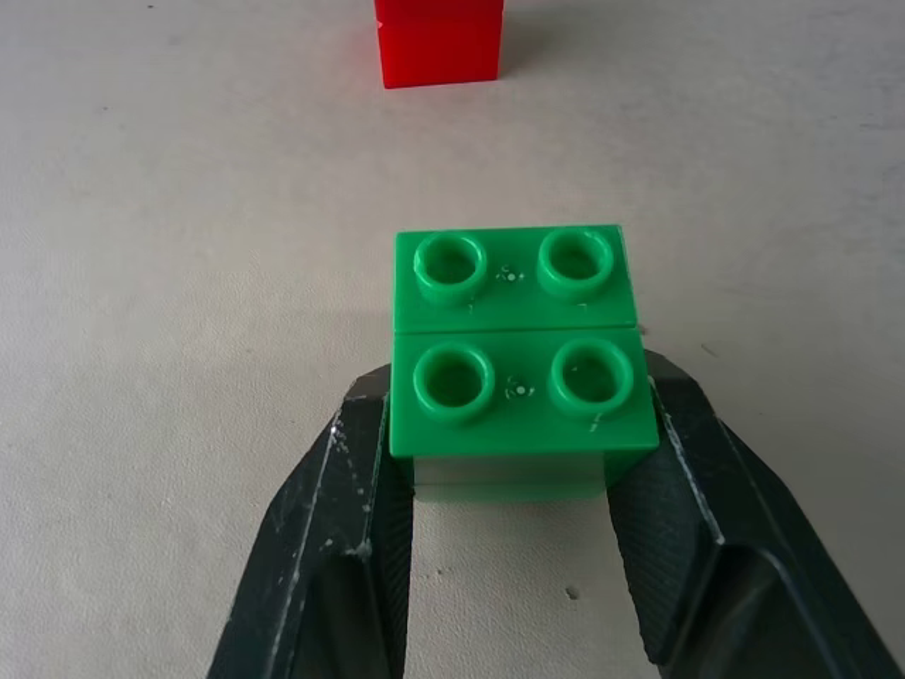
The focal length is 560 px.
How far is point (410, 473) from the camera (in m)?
0.08
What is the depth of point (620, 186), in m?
0.12
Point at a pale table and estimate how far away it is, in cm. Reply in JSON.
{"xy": [184, 241], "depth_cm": 12.0}
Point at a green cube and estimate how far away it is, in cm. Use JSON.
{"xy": [516, 354], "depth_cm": 7.3}
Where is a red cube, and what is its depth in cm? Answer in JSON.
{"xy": [439, 40], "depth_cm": 13.8}
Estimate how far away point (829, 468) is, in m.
0.08
